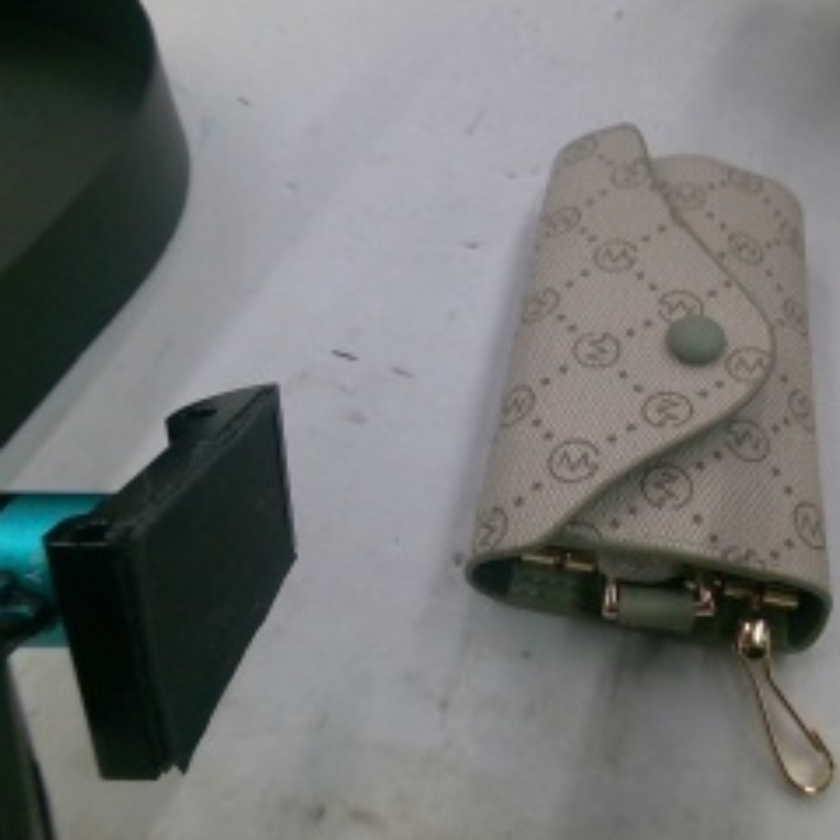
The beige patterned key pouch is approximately 5.8 cm in width.
